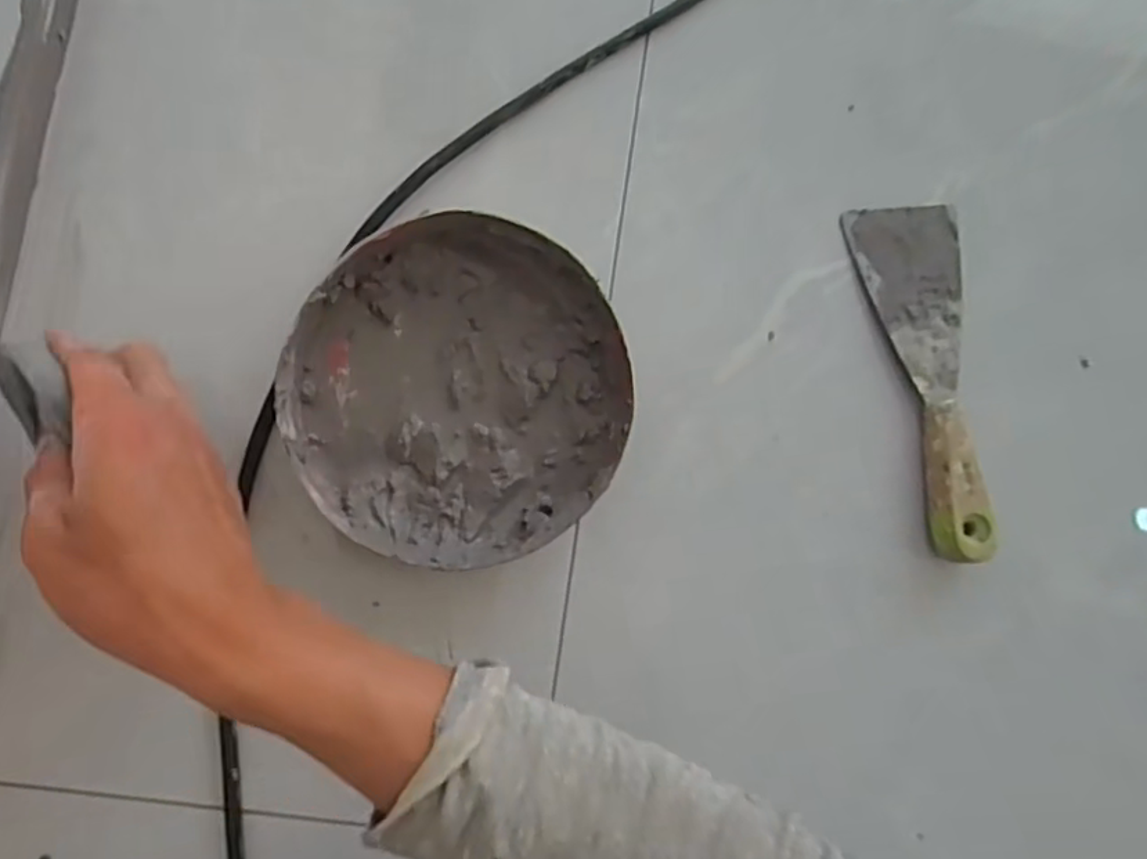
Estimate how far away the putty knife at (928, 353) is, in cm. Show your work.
Opposite edges: (889, 209), (988, 560)
Real span across the view ≈ 20.5 cm
Span in pixels = √((988 − 889)² + (560 − 209)²) = 365 px
Focal length ≈ 780 px
Distance = focal length × real span ÷ span in pixels = 780 × 20.5 ÷ 365 = 43.8 cm
